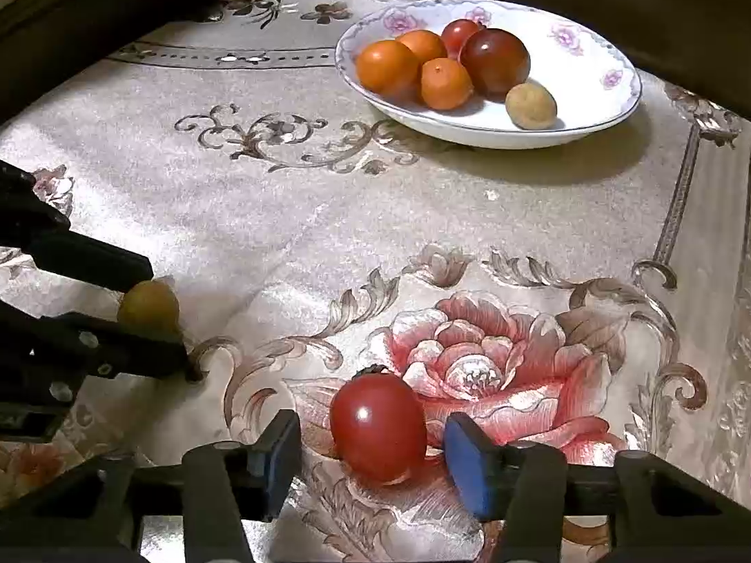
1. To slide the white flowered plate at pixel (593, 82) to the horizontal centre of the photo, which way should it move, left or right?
Left.
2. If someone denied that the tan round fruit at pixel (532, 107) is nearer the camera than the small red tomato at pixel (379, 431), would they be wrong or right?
Right.
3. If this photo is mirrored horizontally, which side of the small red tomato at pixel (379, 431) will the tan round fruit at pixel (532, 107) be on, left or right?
Left.
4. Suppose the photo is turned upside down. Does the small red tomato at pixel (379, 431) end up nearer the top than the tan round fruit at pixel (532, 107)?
Yes.
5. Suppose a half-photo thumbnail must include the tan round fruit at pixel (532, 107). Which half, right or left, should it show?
Right.
